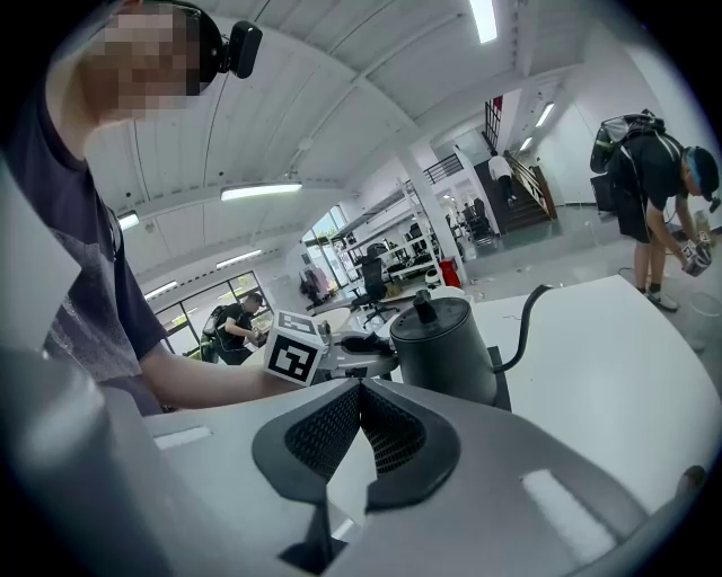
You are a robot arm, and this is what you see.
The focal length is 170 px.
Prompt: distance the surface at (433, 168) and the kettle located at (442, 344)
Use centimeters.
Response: The distance is about 859.8 cm.

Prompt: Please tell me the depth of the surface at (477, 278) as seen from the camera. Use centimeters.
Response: It's 249.0 cm away.

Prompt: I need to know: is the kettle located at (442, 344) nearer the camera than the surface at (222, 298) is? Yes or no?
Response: yes

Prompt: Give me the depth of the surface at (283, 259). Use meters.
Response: Depth: 4.944 m.

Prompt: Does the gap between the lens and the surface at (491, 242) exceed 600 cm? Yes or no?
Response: no

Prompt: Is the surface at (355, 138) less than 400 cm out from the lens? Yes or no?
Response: yes

